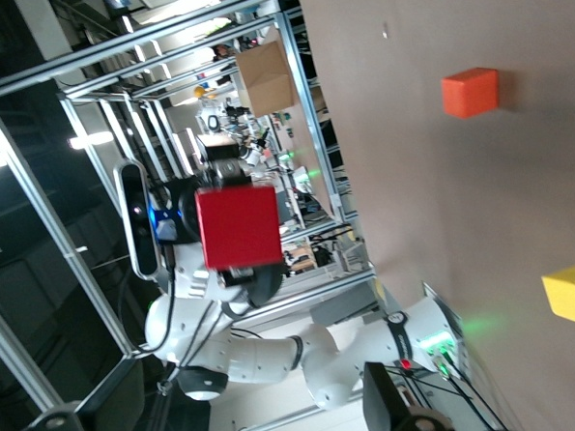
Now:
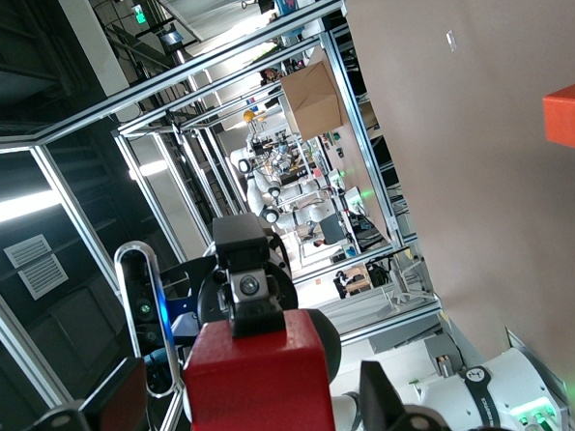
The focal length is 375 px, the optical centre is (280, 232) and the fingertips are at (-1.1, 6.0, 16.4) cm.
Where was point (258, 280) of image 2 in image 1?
[234, 164]
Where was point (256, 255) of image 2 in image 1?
[231, 153]
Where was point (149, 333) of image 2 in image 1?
[141, 229]
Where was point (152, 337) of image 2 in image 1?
[143, 233]
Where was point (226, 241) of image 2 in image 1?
[210, 144]
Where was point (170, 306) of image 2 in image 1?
[155, 214]
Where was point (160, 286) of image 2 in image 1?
[149, 195]
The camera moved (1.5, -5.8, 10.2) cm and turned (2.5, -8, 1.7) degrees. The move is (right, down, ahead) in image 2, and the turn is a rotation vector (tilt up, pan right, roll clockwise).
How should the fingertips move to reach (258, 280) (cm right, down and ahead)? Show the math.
Match in image 1: (234, 164)
Lens distortion: small
Corrected for the turn = (234, 164) rotated by (-2.5, 8, -1.7) degrees = (285, 182)
Disparity in y = 182 - 280 = -98 px
Pixels from centre = 182 - 232 = -50 px
Depth = (focal length * move down - pixels from centre * move ahead) / disparity = (375 * (-5.8) - (-50) * 10.2) / (-98) = (-2175 - (-510)) / (-98) = -1665 / (-98) = 17.0 cm
Right of the camera = (x - centre x) * depth / focal length = (258 - 280) * 17.0 / 375 = -1.0 cm
Down from the camera = (y - centre y) * depth / focal length = (280 - 232) * 17.0 / 375 = 2.2 cm
Offset = (right, down, depth) - fingertips = (-1.0, 2.2, 17.0) - (-1.1, 6.0, 16.4) = (0.1, -3.8, 0.6) cm
Would closing now pinch that exact spot? no
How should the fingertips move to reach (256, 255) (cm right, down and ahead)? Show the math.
Match in image 1: (231, 153)
Lens distortion: small
Corrected for the turn = (231, 153) rotated by (-2.5, 8, -1.7) degrees = (282, 171)
Disparity in y = 171 - 255 = -84 px
Pixels from centre = 171 - 232 = -61 px
Depth = (focal length * move down - pixels from centre * move ahead) / disparity = (375 * (-5.8) - (-61) * 10.2) / (-84) = (-2175 - (-622.2)) / (-84) = -1552.8 / (-84) = 18.5 cm
Right of the camera = (x - centre x) * depth / focal length = (256 - 280) * 18.5 / 375 = -1.2 cm
Down from the camera = (y - centre y) * depth / focal length = (255 - 232) * 18.5 / 375 = 1.1 cm
Offset = (right, down, depth) - fingertips = (-1.2, 1.1, 18.5) - (-1.1, 6.0, 16.4) = (-0.1, -4.9, 2.1) cm
Would closing now pinch that exact spot? no
